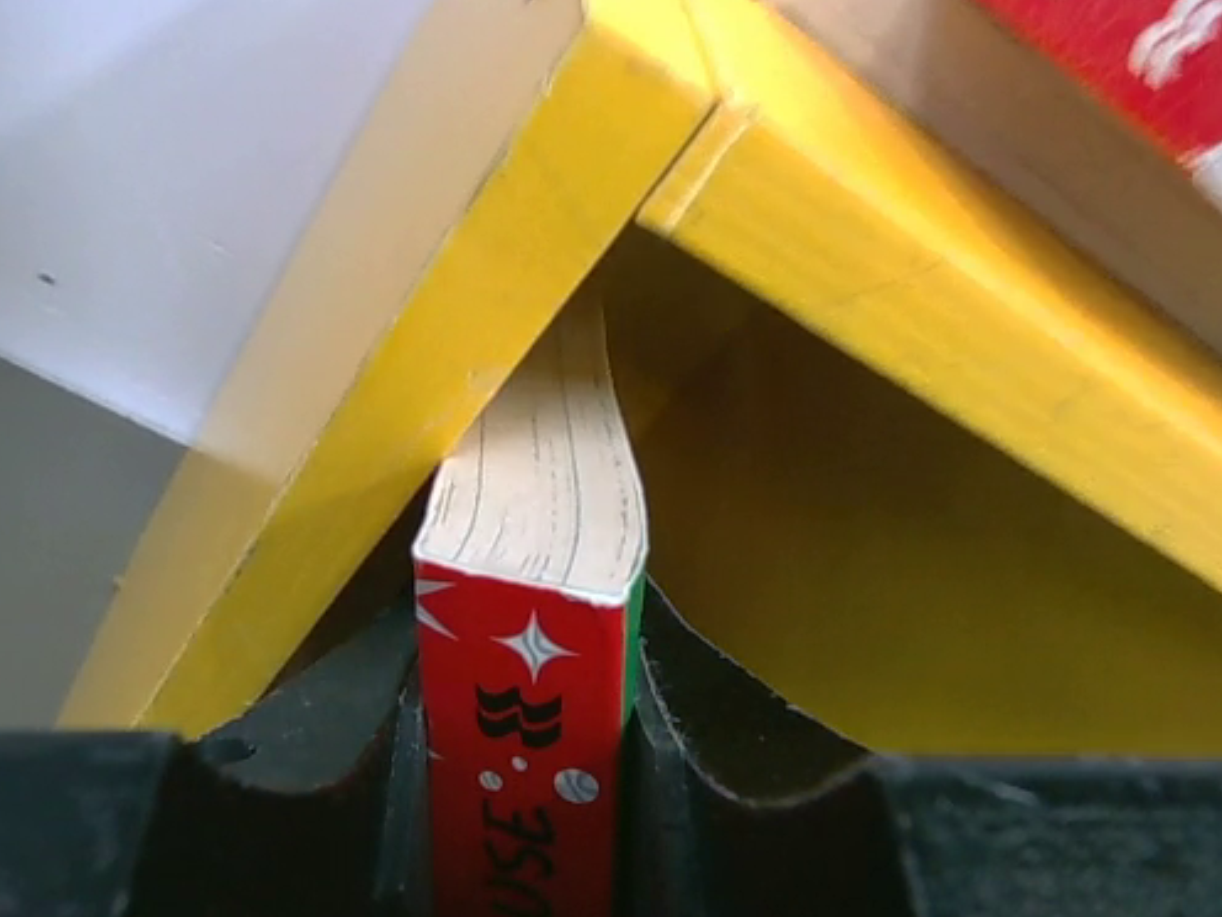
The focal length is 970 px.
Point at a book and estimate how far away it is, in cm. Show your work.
Location: (530, 543)
Opposite edges: (420, 669), (634, 669)
Apparent span = 634 - 420 = 214 px
Actual span ≈ 2.0 cm
Distance = focal length × actual span / apparent span = 970 × 2.0 / 214 = 9.1 cm
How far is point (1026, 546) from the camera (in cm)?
20.9
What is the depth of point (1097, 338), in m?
0.095
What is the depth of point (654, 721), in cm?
8.3
